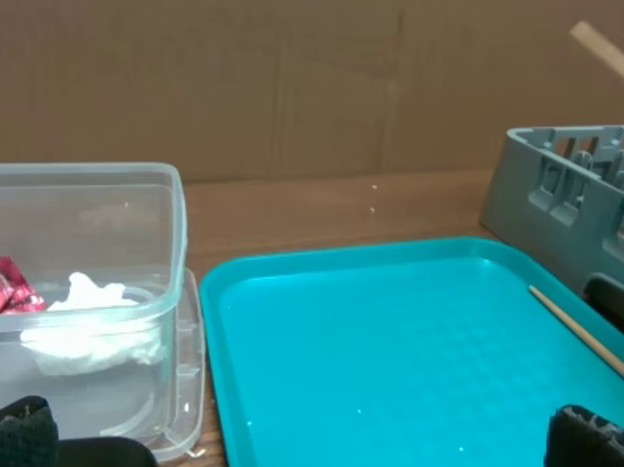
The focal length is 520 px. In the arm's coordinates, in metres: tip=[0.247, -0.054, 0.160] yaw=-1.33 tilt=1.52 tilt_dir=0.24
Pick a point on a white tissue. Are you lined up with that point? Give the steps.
White tissue: pixel (89, 347)
Where the gripper would land if it went straight down: below the image
Offset right in the image ≈ -0.093 m
Offset up in the image ≈ 0.119 m
Image right, in the arm's axes = (cos(yaw), sin(yaw)) = (cos(-1.33), sin(-1.33)) = (0.238, -0.971)
Image up, in the arm's axes = (-sin(yaw), cos(yaw)) = (0.971, 0.238)
Move = offset right × image right + offset up × image up = -0.093 × (0.238, -0.971) + 0.119 × (0.971, 0.238) = (0.093, 0.119) m
Target = tip + move = (0.247, -0.054) + (0.093, 0.119) = (0.340, 0.065) m
Length of the move = √(0.093² + 0.119²) = 0.151 m
Lined up (within 0.02 m)? 0.151 ≥ 0.02, so no
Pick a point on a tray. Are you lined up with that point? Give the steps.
Tray: pixel (399, 368)
Where the gripper would land if it went straight down: below the image
Offset right in the image ≈ 0.080 m
Offset up in the image ≈ 0.207 m
Image right, in the arm's axes = (cos(yaw), sin(yaw)) = (cos(-1.33), sin(-1.33)) = (0.238, -0.971)
Image up, in the arm's axes = (-sin(yaw), cos(yaw)) = (0.971, 0.238)
Move = offset right × image right + offset up × image up = 0.080 × (0.238, -0.971) + 0.207 × (0.971, 0.238) = (0.220, -0.028) m
Target = tip + move = (0.247, -0.054) + (0.220, -0.028) = (0.467, -0.082) m
Length of the move = √(0.220² + (-0.028)²) = 0.222 m
Lined up (within 0.02 m)? 0.222 ≥ 0.02, so no
